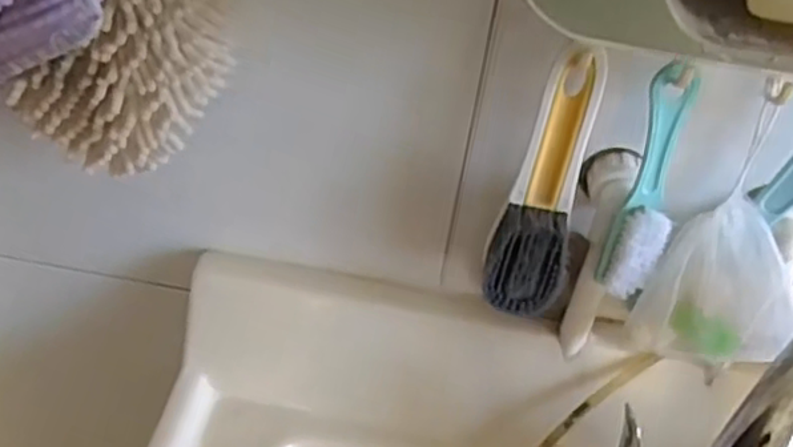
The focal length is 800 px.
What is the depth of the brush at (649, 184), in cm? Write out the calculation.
Opposite edges: (687, 62), (619, 296)
Actual size across the line of sight: about 14.4 cm
Apparent size = sqrt((687 - 619)^2 + (296 - 62)^2) = 244 px
Depth = focal length * actual size / apparent size = 800 * 14.4 / 244 = 47.2 cm
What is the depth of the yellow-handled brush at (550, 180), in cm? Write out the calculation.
Opposite edges: (573, 46), (519, 315)
Actual size across the line of sight: about 16.6 cm
Apparent size = sqrt((573 - 519)^2 + (315 - 46)^2) = 274 px
Depth = focal length * actual size / apparent size = 800 * 16.6 / 274 = 48.5 cm
